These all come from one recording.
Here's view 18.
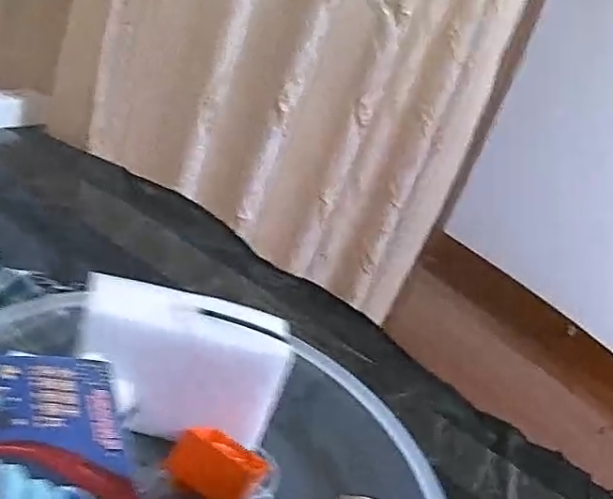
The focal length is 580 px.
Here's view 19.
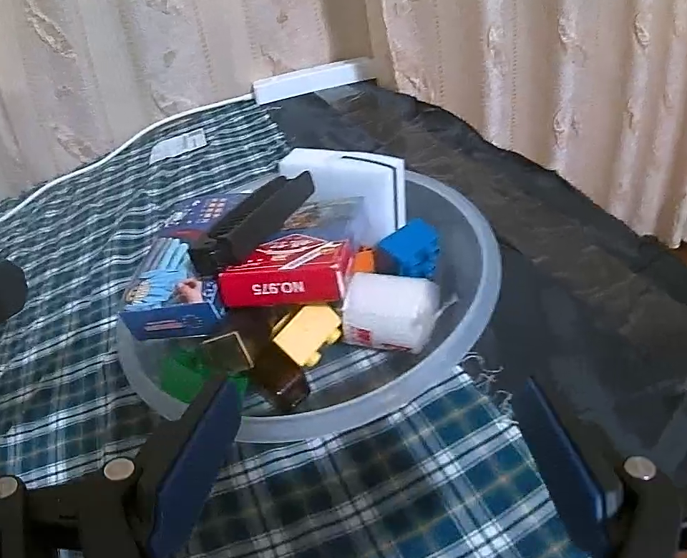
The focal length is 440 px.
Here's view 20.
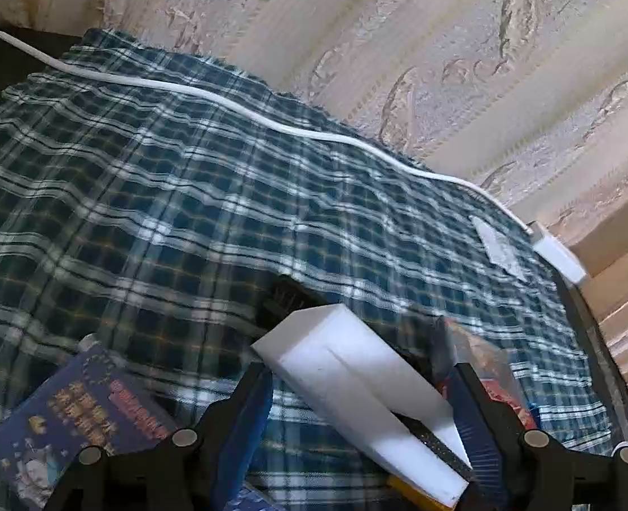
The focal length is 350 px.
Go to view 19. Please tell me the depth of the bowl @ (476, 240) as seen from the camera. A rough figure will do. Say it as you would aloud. twenty-four centimetres
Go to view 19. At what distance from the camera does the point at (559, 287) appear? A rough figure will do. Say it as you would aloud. twenty-four centimetres
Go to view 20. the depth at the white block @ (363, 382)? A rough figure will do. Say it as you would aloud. eleven centimetres
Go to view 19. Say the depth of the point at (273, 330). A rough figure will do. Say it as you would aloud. twenty-one centimetres
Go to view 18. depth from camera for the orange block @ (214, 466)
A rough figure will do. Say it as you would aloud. twenty centimetres
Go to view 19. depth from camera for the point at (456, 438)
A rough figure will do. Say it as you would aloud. eighteen centimetres
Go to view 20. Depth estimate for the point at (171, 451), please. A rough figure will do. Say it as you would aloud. seven centimetres
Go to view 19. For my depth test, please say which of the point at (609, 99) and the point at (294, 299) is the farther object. the point at (609, 99)
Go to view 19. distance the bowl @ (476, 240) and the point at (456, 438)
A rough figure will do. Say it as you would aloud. eleven centimetres
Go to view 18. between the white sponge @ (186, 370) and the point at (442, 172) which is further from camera the point at (442, 172)
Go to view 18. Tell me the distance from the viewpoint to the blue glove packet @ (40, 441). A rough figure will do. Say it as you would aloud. fifteen centimetres
